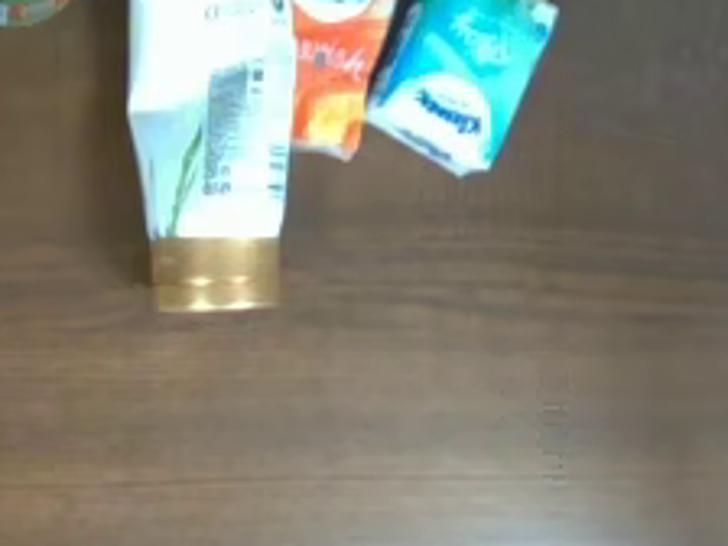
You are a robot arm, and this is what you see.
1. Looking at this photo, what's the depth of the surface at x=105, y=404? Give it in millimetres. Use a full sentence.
The range from the camera to the surface at x=105, y=404 is 410 mm.
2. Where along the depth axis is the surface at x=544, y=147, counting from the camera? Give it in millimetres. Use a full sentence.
In this image, the depth of the surface at x=544, y=147 is roughly 475 mm.
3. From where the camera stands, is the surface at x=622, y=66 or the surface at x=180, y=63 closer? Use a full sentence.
Between the surface at x=622, y=66 and the surface at x=180, y=63, the lens is nearest to the surface at x=180, y=63.
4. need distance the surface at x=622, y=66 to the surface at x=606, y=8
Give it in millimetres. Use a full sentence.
Between the surface at x=622, y=66 and the surface at x=606, y=8, the distance is 26 mm.
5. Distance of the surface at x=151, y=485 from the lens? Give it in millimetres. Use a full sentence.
The distance between the lens and the surface at x=151, y=485 is 416 mm.
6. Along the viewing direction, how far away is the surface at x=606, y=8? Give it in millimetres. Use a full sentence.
The z-distance from the camera to the surface at x=606, y=8 is 484 mm.
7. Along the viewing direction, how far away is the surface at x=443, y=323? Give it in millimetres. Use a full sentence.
The distance from the camera to the surface at x=443, y=323 is 459 mm.
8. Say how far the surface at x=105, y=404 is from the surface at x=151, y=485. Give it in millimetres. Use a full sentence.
A string stretched from the surface at x=105, y=404 to the surface at x=151, y=485 would measure 38 mm.
